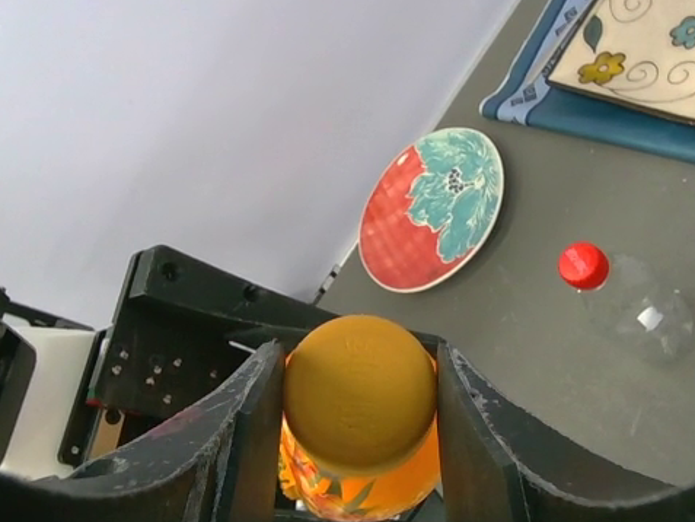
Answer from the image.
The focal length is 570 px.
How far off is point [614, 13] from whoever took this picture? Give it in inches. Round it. About 24 inches.
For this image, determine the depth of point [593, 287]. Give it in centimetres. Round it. Somewhere near 37 centimetres.
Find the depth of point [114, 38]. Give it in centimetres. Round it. Looks like 63 centimetres.
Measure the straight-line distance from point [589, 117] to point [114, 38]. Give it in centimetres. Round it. Somewhere around 51 centimetres.
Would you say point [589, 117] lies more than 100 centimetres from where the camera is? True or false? False.
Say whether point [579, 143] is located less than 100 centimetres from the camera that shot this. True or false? True.
